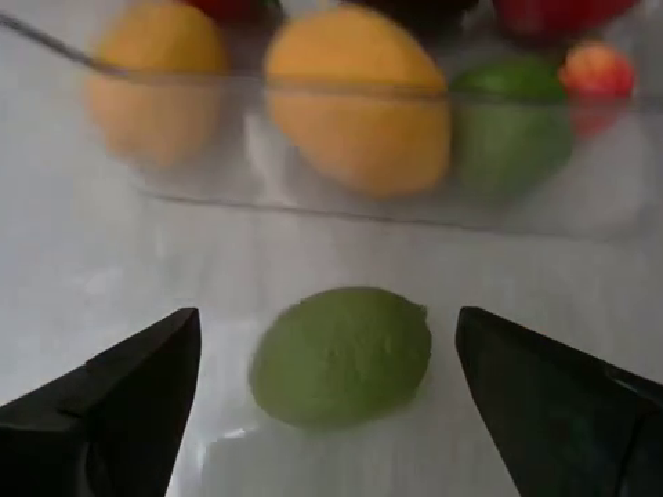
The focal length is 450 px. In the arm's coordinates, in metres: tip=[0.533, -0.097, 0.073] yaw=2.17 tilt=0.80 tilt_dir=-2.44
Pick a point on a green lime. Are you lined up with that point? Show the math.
Green lime: at (343, 355)
Going straight down, the gripper lands at: (330, 354)
Error right in the picture ≈ 0.004 m
Error up in the picture ≈ -0.001 m
Picture right, in the arm's axes = (cos(yaw), sin(yaw)) = (cos(2.17), sin(2.17)) = (-0.564, 0.826)
Picture up, in the arm's axes = (-sin(yaw), cos(yaw)) = (-0.826, -0.564)
Move = error right × picture right + error up × picture up = 0.004 × (-0.564, 0.826) + (-0.001) × (-0.826, -0.564) = (-0.001, 0.004) m
Goal = tip + move = (0.533, -0.097) + (-0.001, 0.004) = (0.532, -0.093) m
Length of the move = √((-0.001)² + 0.004²) = 0.004 m
Lined up (within 0.02 m)? 0.004 < 0.02, so yes
